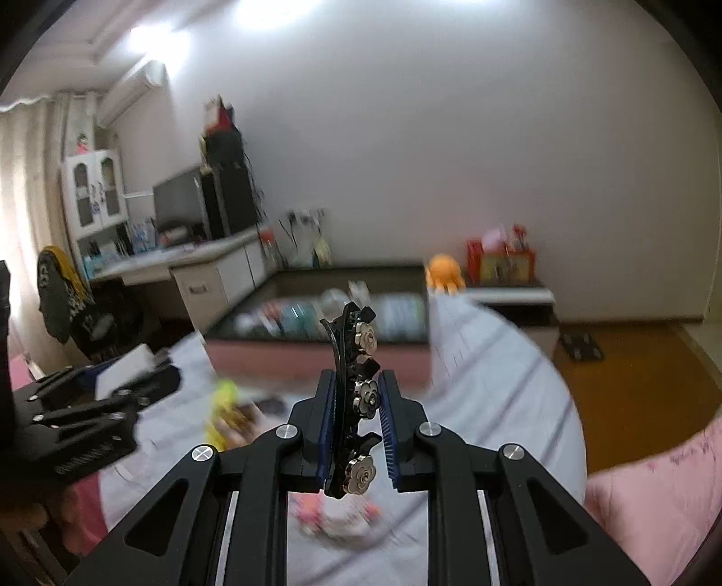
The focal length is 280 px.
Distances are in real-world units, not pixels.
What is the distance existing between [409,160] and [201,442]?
137.7 centimetres

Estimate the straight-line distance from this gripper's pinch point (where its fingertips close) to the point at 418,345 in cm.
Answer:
14.3

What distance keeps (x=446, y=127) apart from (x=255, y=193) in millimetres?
1092

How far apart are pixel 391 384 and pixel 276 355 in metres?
0.221

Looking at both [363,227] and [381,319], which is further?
[363,227]

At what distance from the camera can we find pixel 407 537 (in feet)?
0.445

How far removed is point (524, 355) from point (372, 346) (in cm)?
25.0

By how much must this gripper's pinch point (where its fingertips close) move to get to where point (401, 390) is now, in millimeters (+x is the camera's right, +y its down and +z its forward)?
(46, 47, 143)

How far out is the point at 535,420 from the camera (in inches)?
7.88

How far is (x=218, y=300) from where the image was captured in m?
1.157

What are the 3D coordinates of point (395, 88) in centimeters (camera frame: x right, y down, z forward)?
(19.7, -108.7, 104.5)

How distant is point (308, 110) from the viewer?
3.833ft

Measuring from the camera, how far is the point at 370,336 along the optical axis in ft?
0.424

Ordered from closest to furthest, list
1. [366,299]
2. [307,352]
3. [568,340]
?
[307,352] < [366,299] < [568,340]

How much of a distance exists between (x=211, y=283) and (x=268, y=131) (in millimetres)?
888

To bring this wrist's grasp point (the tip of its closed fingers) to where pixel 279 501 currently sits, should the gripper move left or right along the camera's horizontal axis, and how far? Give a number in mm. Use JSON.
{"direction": "left", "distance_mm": 18}

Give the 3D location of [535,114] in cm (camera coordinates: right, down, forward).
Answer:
(92.7, -99.6, 93.3)

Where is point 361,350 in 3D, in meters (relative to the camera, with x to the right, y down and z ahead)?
(0.003, 0.019, 0.124)

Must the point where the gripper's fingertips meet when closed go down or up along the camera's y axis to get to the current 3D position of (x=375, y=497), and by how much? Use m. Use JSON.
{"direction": "down", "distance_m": 0.102}

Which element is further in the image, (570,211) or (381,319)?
(570,211)

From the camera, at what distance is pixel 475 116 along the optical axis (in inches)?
40.56

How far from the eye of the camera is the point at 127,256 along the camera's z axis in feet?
5.698

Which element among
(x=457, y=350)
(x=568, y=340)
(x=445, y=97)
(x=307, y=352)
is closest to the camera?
(x=307, y=352)

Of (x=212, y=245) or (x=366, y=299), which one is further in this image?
(x=212, y=245)

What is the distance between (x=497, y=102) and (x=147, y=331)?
2897mm

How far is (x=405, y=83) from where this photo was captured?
1.020 m

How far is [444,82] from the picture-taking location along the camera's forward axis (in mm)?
978
